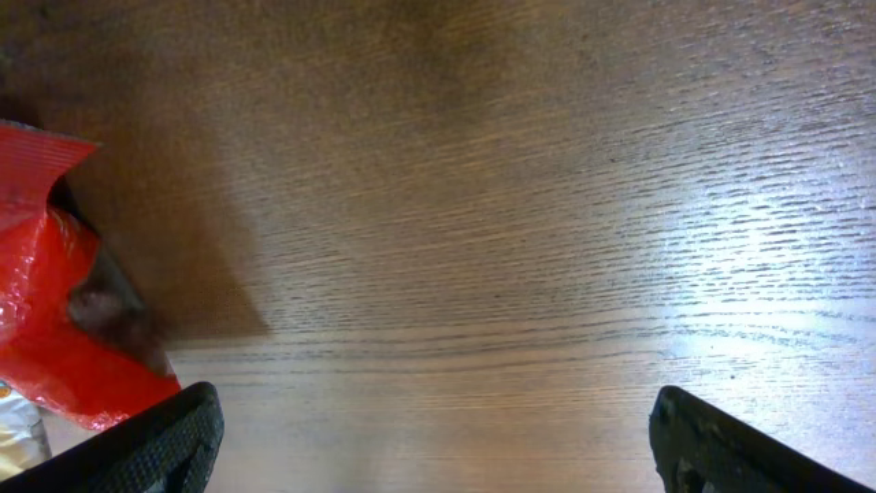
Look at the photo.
**Robot, how far forward along the gripper's pointing direction is the red snack packet from your fingertips?
(1) 6.9 inches
(2) 2.9 inches
(3) 4.5 inches
(4) 1.9 inches**
2

**right of the claw: the red snack packet?
(1) Yes
(2) No**
2

